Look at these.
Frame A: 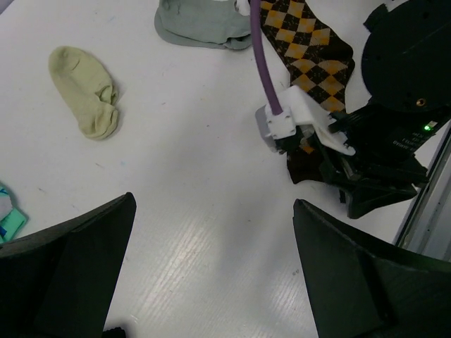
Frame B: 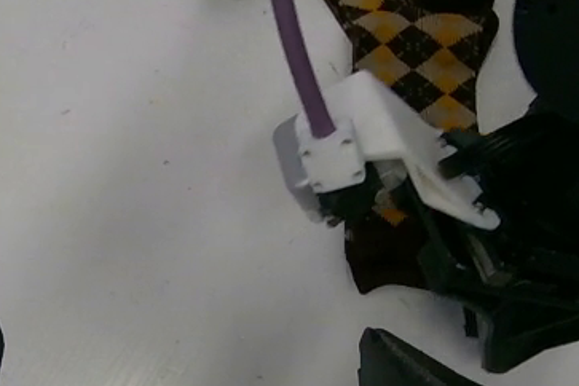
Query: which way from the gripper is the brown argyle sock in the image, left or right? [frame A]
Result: right
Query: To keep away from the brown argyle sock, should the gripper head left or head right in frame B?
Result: left
